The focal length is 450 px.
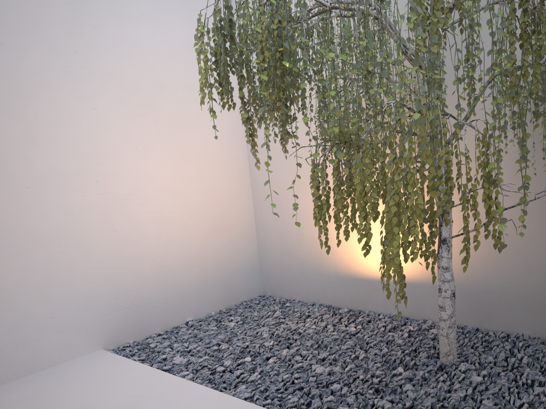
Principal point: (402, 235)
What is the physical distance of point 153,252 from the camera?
11.7ft

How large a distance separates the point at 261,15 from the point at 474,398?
2.05 meters

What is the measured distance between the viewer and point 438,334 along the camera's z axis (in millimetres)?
3178

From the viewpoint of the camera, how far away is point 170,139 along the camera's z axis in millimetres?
3645

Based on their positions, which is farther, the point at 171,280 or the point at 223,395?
the point at 171,280

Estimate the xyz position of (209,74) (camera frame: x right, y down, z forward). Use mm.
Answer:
(-808, -672, 1882)

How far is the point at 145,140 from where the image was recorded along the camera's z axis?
11.4ft

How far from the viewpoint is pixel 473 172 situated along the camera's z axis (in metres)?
3.05

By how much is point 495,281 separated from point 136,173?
2828 millimetres

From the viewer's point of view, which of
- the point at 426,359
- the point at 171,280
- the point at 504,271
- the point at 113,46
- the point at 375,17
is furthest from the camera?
the point at 171,280

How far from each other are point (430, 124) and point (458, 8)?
473mm

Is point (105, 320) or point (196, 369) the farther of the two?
point (105, 320)

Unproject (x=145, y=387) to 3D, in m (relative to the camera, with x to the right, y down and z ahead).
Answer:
(-1.47, 0.90, 2.63)

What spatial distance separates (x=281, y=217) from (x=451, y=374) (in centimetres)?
235

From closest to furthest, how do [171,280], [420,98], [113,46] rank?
[420,98], [113,46], [171,280]

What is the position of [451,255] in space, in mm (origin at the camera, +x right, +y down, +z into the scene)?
(311, 122, 2651)

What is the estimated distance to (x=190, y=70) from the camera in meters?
3.76

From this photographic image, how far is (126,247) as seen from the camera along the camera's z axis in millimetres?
3400

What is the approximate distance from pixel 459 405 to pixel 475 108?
6.05 ft

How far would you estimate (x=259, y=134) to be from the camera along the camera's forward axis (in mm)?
4136

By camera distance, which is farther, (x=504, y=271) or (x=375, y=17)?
(x=504, y=271)

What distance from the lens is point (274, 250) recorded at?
4.30m

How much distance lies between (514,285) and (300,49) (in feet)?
6.56
